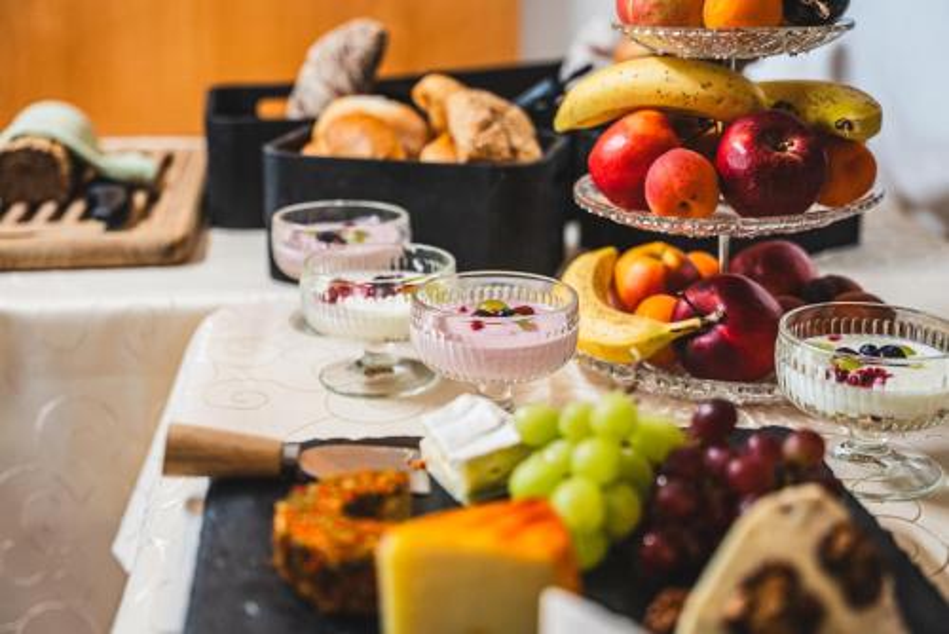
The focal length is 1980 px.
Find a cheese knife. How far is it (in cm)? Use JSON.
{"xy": [283, 456], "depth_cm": 134.1}
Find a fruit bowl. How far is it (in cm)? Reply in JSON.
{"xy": [718, 217], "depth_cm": 157.8}
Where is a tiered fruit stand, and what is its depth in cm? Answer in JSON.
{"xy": [722, 217], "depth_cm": 157.7}
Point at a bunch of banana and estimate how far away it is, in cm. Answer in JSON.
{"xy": [659, 92], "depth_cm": 160.1}
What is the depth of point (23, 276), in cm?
192.0
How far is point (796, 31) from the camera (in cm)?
154.5
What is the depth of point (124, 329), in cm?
184.0
